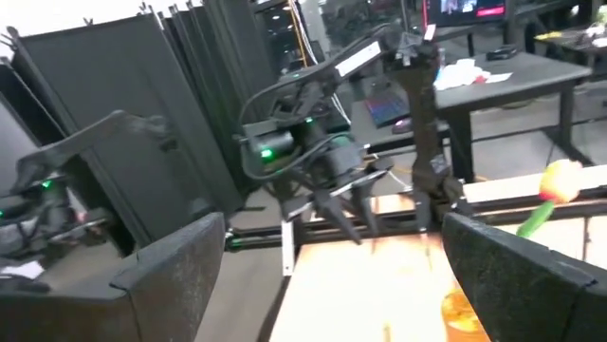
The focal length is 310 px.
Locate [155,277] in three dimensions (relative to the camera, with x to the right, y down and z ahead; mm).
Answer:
(-33, 23, 65)

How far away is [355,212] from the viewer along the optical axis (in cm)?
46.5

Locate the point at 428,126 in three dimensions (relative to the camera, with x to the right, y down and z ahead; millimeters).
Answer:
(233, -87, 601)

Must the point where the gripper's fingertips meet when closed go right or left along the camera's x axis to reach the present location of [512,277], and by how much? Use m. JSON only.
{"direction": "right", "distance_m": 0.039}

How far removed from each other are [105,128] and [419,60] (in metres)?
0.649

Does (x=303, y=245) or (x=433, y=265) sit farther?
(x=303, y=245)

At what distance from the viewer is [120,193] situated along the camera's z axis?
6.882 feet

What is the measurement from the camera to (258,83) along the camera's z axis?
3041 millimetres

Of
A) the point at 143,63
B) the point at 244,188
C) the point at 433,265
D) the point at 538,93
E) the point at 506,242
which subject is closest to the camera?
the point at 506,242

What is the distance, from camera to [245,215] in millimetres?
2742

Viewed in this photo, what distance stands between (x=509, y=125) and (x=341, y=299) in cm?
289.1

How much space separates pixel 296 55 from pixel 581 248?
341.9 cm

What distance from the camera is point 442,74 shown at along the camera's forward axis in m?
1.189

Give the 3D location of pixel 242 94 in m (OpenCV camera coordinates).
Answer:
(-0.614, -0.701, 2.813)

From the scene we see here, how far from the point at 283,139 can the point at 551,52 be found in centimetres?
243.7

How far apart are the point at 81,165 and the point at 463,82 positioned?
2543 mm

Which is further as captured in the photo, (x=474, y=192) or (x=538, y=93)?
(x=538, y=93)

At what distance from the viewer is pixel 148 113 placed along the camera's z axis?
2.178 meters

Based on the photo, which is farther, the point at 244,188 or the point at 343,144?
the point at 244,188

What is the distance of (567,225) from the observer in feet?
2.021

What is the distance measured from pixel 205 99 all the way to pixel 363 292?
2375 mm

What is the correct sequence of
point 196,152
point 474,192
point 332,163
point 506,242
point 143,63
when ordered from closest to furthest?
1. point 506,242
2. point 332,163
3. point 474,192
4. point 143,63
5. point 196,152

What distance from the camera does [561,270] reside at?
65mm

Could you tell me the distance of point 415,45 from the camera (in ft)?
1.746

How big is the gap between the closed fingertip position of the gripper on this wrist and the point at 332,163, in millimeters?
302

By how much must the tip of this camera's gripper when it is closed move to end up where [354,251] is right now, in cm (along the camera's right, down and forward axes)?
(9.7, 17.3, 62.6)

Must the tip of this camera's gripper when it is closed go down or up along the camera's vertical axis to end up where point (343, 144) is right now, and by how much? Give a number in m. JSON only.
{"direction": "up", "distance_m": 0.054}
